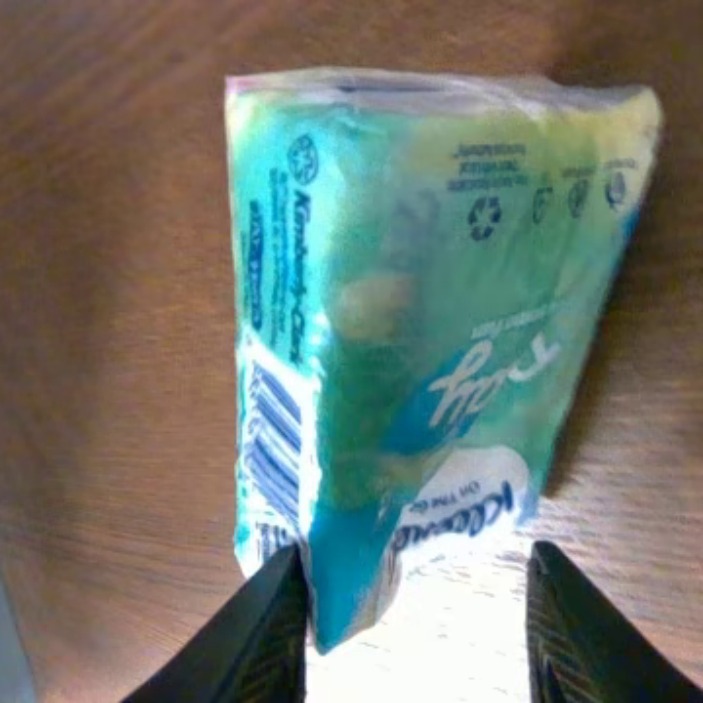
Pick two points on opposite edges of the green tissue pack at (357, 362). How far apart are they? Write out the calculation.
Real size ≈ 5.4 cm
Edge pixels: (235, 362), (584, 362)
Apparent size = 584 − 235 = 349 px
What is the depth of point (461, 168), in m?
0.07
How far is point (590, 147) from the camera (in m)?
0.08
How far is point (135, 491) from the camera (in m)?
0.24
